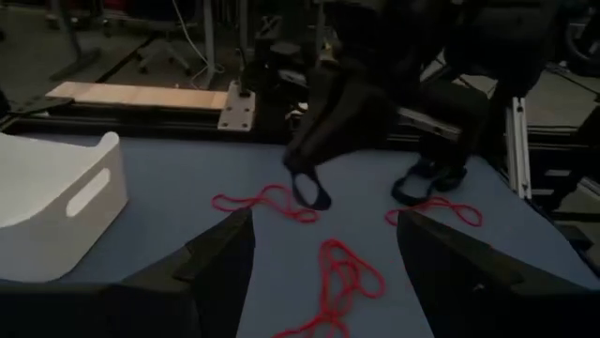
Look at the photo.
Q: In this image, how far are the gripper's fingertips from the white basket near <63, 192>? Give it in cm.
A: 24.1
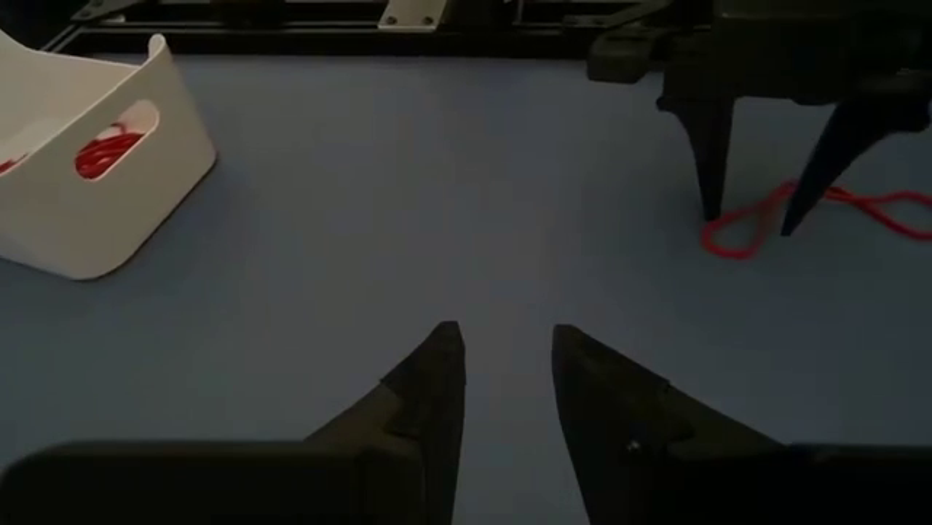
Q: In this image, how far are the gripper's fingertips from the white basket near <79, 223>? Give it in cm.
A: 25.6
